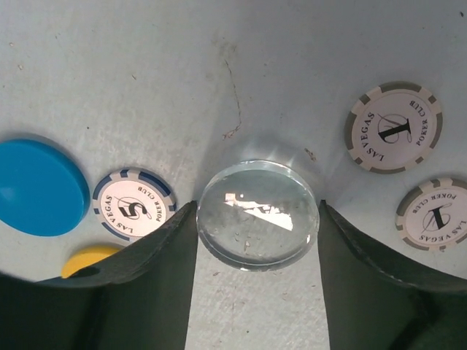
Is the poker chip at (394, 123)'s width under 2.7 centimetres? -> no
